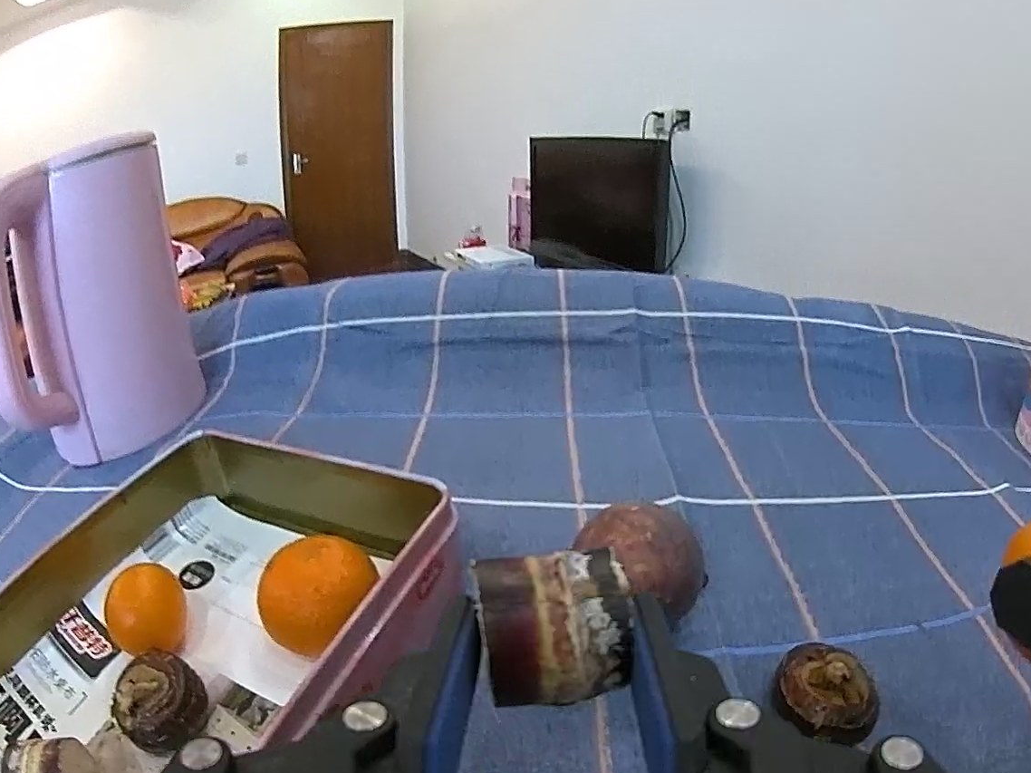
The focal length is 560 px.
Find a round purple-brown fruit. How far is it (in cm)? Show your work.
Pixel: (660, 552)
Edges: (600, 512), (703, 588)
Size in pixels = √((703 − 600)² + (588 − 512)²) = 128 px
True size ≈ 4.4 cm
Depth = focal length × true size ÷ size in pixels = 560 × 4.4 ÷ 128 = 19.2 cm
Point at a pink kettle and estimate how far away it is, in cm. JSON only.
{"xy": [106, 326], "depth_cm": 26.0}
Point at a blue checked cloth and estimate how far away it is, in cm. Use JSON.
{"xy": [851, 478], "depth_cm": 28.6}
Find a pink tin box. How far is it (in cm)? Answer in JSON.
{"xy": [373, 507], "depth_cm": 21.4}
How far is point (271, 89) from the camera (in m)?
2.876
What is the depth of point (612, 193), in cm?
159.2
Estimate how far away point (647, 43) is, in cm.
140.7
